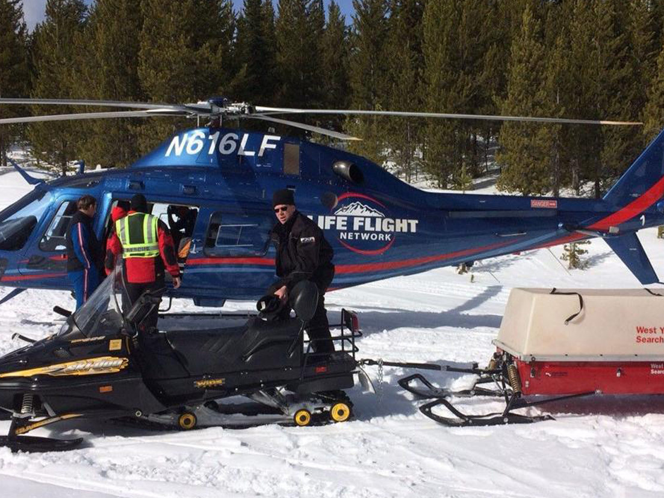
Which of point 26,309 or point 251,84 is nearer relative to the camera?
point 26,309

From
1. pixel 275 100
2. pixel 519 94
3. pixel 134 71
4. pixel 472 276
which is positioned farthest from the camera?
pixel 275 100

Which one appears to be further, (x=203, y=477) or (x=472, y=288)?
(x=472, y=288)

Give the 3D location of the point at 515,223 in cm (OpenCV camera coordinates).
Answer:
(241, -34, 872)

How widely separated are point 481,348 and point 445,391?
192cm

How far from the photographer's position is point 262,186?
8.00m

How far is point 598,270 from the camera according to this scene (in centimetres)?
1757

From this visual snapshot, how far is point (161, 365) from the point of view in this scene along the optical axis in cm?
465

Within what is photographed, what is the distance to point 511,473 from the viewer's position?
13.6 feet

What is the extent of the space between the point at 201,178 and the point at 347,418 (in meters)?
3.94

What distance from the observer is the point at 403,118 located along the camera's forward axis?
31.3m

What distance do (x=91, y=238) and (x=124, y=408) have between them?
3373 mm

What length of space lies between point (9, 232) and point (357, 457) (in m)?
5.62

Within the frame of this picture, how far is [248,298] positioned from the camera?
819 centimetres

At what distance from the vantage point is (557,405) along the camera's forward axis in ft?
18.2

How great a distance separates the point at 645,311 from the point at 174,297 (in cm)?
509

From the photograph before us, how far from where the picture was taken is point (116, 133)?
2614cm

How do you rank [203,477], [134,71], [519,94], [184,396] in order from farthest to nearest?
1. [134,71]
2. [519,94]
3. [184,396]
4. [203,477]

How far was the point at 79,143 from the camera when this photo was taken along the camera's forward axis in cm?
2743

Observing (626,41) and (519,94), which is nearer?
(519,94)

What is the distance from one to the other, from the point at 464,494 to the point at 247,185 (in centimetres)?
502

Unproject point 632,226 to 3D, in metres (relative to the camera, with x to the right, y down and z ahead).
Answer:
(4.02, -0.31, 8.76)

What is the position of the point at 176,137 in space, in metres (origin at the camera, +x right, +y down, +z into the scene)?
(-1.89, -1.36, 8.32)
